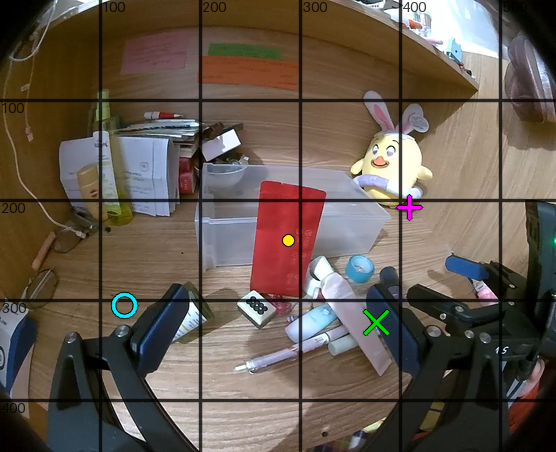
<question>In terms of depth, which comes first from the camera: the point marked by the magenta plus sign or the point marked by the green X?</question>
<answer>point marked by the green X</answer>
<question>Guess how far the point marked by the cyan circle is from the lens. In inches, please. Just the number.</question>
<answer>7.2</answer>
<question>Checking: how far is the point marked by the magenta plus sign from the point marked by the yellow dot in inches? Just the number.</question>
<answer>17.7</answer>
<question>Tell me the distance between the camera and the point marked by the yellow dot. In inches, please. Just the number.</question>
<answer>7.5</answer>
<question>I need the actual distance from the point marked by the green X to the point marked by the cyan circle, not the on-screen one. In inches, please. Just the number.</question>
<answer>9.7</answer>
